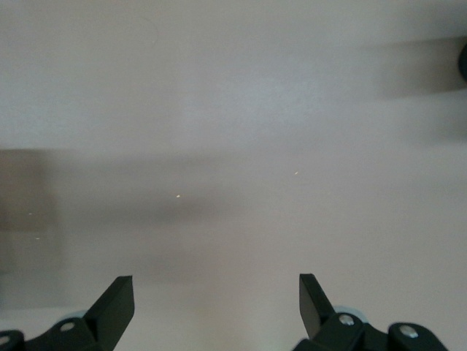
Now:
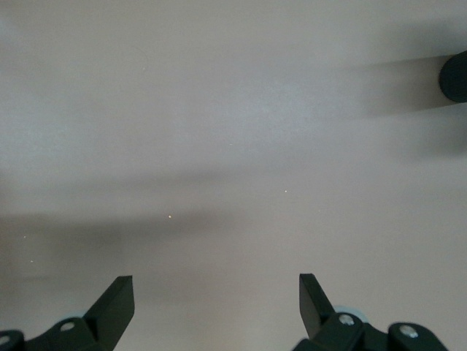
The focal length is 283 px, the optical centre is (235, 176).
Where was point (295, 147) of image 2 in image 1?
[307, 128]
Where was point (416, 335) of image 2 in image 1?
on the gripper
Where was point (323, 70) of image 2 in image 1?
[340, 48]
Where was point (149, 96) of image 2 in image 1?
[158, 71]
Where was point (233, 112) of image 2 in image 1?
[245, 90]
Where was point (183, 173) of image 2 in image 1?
[192, 152]
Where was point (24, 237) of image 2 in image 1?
[30, 213]
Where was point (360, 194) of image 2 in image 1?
[370, 177]
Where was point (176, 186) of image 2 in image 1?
[185, 165]
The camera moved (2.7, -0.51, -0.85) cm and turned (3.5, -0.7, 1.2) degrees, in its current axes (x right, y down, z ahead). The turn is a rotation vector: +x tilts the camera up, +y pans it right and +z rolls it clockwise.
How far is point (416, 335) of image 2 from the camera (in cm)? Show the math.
Match in image 1: it moves with the camera, so can't triangulate
Estimated depth ≈ 9.6 cm
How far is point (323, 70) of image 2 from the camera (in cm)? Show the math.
Match in image 1: (340, 48)
Lens distortion: small
With the camera's turn undone = (340, 48) rotated by (-3.5, 0.7, -1.2) degrees = (339, 66)
Disparity in x = 339 − 323 = 16 px
Pixels from centre = 339 − 235 = 104 px
Depth = (focal length × move right − pixels from centre × move ahead) / disparity = (283 × 2.7 − 104 × (-0.85)) / 16 = (764.1 − (-88.4)) / 16 = 852.5 / 16 = 53.3 cm
